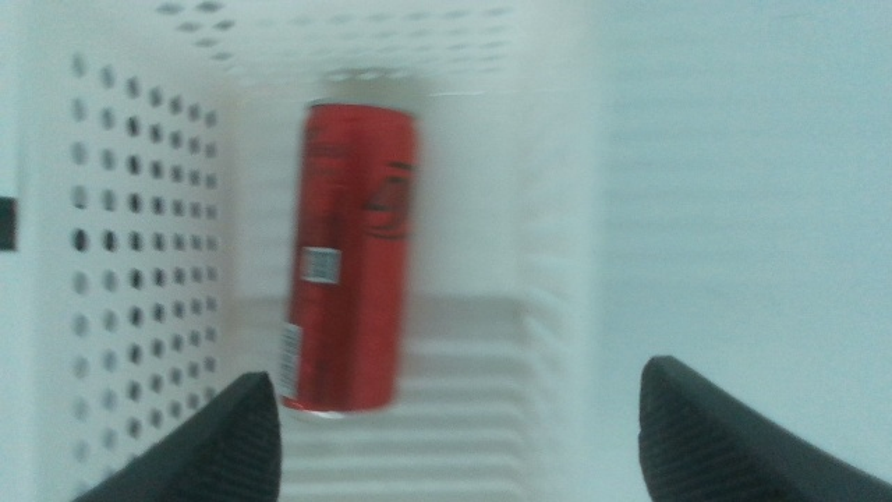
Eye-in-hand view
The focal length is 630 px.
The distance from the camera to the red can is 0.26 m.
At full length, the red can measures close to 0.13 m.
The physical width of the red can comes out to 0.05 m.
